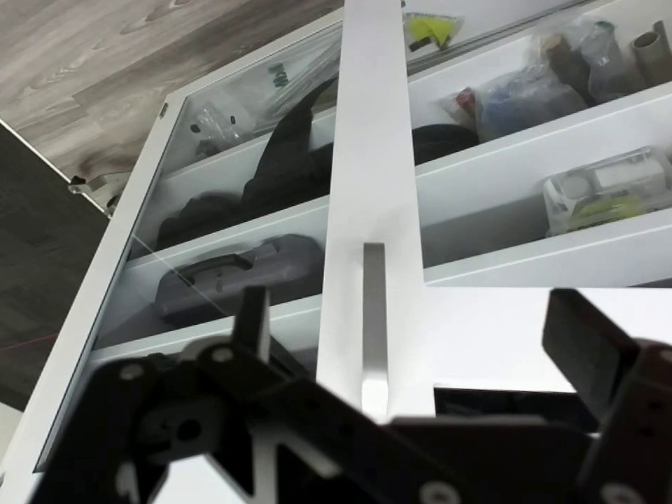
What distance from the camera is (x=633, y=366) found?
0.123m

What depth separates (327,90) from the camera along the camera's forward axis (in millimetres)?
1086

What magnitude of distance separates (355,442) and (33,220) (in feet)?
7.624

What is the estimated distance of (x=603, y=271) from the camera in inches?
23.94

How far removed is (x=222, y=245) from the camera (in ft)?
3.028

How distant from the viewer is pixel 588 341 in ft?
0.457

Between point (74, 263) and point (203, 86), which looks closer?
point (203, 86)

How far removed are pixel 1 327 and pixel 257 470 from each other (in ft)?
10.236

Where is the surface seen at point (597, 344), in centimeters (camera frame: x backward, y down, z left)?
(-13.5, 2.4, -6.7)

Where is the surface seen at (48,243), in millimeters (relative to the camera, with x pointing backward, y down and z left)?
(-2140, -37, 1228)

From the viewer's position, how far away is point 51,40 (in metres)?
1.455

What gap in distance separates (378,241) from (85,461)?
0.273 m

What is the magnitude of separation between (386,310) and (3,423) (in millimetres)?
3526

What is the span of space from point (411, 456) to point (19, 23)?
1.757 m

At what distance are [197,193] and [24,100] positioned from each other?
2.794 ft

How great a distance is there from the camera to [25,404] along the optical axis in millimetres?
3148

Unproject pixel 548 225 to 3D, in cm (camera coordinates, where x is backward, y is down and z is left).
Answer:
(-76.5, -3.8, -30.9)

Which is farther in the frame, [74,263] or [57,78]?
[74,263]

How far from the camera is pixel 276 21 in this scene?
139.2 cm

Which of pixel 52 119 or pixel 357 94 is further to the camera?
pixel 52 119

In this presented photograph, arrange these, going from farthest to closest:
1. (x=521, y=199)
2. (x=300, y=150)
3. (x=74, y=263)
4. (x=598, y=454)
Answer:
(x=74, y=263)
(x=300, y=150)
(x=521, y=199)
(x=598, y=454)

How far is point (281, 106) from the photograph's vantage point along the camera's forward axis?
135.9 cm

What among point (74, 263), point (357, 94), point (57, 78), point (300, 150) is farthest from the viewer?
point (74, 263)
